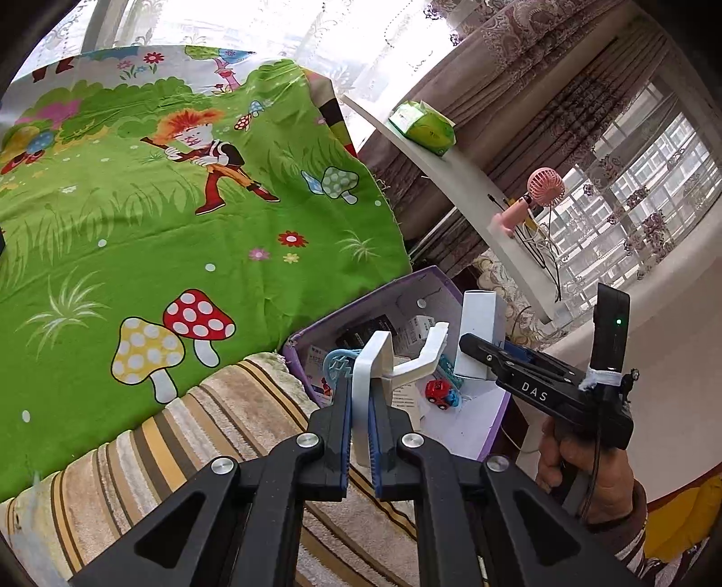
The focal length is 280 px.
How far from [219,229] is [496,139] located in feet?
3.850

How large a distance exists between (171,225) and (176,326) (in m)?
0.118

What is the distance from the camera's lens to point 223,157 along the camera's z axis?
327mm

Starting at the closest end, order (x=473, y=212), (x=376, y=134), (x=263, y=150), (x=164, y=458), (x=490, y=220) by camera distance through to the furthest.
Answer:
(x=164, y=458), (x=263, y=150), (x=473, y=212), (x=490, y=220), (x=376, y=134)

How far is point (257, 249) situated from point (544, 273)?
2.181 feet

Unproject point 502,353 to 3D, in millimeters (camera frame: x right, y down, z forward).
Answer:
(116, 33, 198)

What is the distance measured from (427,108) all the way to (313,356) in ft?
1.840

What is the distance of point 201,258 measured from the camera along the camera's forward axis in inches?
9.29

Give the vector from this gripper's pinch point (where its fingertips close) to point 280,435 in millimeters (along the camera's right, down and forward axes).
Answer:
(-42, 34, 11)

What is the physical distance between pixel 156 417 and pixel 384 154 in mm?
1019

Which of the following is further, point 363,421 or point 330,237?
point 330,237

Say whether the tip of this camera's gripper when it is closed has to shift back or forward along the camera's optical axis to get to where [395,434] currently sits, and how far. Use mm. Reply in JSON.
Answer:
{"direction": "back", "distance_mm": 46}

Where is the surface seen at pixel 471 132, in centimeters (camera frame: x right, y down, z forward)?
(47.5, -73.8, 89.7)

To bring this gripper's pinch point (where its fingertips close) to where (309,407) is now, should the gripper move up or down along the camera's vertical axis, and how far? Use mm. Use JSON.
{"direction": "down", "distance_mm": 29}

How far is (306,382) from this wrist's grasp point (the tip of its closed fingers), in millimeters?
103

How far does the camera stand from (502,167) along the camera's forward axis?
1120 mm

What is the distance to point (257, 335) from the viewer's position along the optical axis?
0.230 metres

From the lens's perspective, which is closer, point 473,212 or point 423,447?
point 423,447

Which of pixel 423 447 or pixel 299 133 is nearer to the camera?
pixel 423 447

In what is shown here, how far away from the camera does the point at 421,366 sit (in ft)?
0.476

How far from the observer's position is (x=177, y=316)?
198mm

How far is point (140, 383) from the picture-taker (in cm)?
15.5

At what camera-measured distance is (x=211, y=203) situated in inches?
10.81

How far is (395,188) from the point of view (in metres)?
1.098

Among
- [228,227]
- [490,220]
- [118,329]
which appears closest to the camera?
[118,329]

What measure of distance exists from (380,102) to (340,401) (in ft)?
3.091

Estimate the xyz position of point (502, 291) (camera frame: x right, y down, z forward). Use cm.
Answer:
(89.2, -12.5, 152.9)
